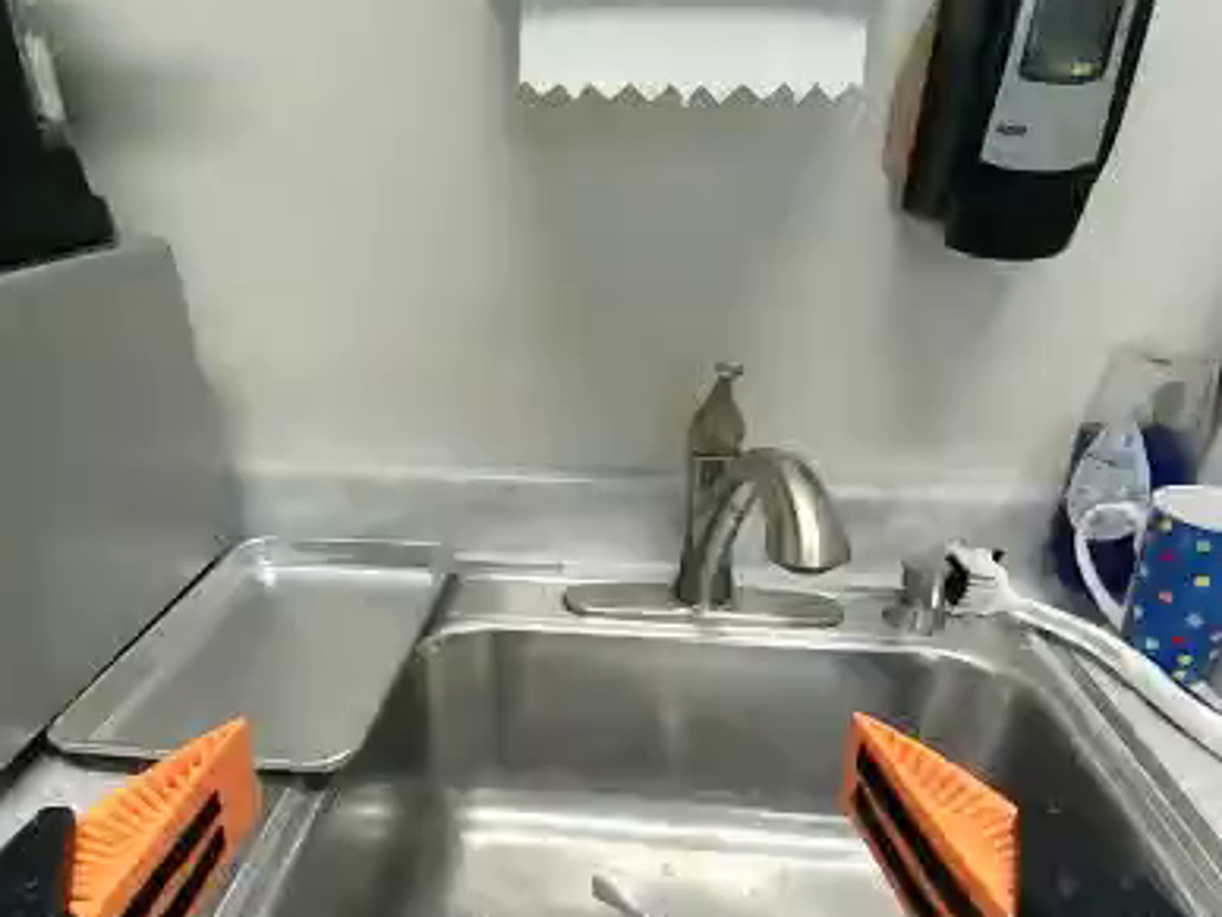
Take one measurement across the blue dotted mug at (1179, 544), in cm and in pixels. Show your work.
Actual size: about 13.0 cm
Opposite edges: (1121, 632), (1217, 488)
Apparent size = sqrt((1217 - 1121)^2 + (632 - 488)^2) = 173 px
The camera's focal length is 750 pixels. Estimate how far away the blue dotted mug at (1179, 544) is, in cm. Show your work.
Depth = focal length * actual size / apparent size = 750 * 13.0 / 173 = 56.4 cm
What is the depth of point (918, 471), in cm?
74.2
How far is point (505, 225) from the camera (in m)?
0.674
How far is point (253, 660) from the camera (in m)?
0.650
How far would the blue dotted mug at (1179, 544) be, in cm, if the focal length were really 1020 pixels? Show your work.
Depth = focal length * actual size / apparent size = 1020 * 13.0 / 173 = 76.6 cm
